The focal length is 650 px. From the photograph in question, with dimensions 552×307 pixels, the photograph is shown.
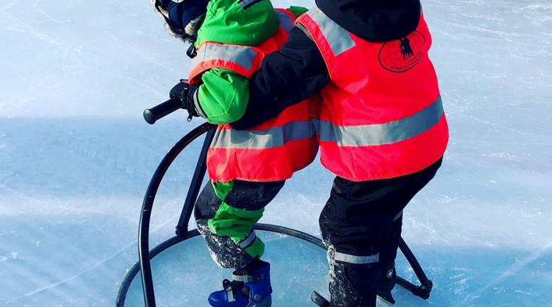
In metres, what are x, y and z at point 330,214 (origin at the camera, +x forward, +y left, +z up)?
(1.54, -0.13, -0.14)

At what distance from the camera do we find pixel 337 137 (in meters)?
1.44

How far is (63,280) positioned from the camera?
74.7 inches

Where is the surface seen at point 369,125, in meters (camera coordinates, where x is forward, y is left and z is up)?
(1.39, -0.20, 0.06)

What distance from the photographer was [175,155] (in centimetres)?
153

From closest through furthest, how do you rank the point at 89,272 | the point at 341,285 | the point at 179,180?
the point at 341,285 < the point at 89,272 < the point at 179,180

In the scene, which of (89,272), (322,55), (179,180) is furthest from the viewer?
(179,180)

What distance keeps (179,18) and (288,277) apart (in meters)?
0.88

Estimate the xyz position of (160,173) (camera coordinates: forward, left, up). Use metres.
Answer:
(1.48, 0.27, -0.05)

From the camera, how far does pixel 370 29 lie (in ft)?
4.14

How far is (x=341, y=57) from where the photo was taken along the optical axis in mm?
1288

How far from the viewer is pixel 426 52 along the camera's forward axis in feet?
4.71

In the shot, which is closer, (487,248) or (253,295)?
(253,295)

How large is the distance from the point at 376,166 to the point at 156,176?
0.50m

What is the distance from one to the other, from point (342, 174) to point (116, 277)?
0.84 meters

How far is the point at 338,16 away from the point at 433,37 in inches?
103

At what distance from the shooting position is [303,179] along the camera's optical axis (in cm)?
247

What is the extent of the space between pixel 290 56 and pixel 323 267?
3.05ft

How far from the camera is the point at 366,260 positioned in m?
1.52

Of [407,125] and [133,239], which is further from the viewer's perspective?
[133,239]

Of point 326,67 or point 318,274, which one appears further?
point 318,274

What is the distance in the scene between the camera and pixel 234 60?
1.36m

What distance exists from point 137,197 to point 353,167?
1067 millimetres
